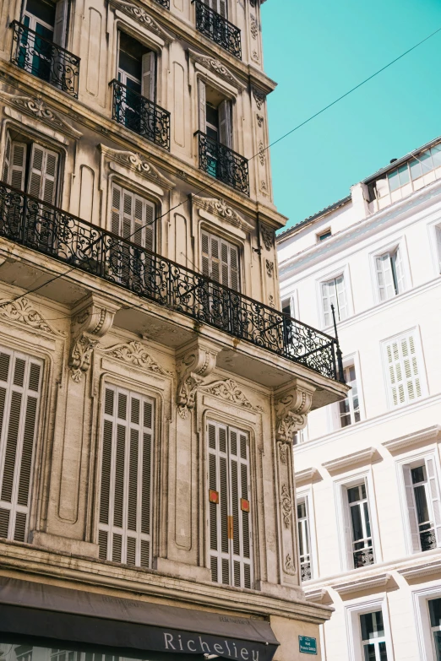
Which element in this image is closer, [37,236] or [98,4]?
[37,236]

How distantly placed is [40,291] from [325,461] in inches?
451

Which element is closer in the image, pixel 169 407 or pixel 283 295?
pixel 169 407

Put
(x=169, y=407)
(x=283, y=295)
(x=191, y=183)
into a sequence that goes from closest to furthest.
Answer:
(x=169, y=407) < (x=191, y=183) < (x=283, y=295)

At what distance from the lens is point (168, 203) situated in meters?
14.8

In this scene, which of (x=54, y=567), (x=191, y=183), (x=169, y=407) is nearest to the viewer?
(x=54, y=567)

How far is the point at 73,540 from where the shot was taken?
10898mm

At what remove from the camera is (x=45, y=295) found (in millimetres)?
12000

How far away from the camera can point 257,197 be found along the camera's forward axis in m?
16.6

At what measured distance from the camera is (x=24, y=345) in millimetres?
11641

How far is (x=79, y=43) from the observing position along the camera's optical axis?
48.3 feet

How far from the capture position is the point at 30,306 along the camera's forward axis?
39.0ft

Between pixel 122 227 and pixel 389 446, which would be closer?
pixel 122 227

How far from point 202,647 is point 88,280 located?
5025mm

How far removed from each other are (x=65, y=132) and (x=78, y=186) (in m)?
0.92

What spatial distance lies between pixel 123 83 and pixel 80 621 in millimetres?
9550

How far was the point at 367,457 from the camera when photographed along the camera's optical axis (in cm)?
2053

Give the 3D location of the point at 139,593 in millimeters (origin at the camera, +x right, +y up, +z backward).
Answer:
(-1019, -3318, -11023)

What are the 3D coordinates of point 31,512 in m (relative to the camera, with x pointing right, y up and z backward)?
(-2.32, -2.25, -10.74)

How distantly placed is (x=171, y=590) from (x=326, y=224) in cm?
1628

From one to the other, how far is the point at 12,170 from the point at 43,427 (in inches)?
162

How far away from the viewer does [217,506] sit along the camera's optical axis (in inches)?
513

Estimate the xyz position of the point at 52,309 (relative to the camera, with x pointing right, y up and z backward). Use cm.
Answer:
(-233, 29, -1214)
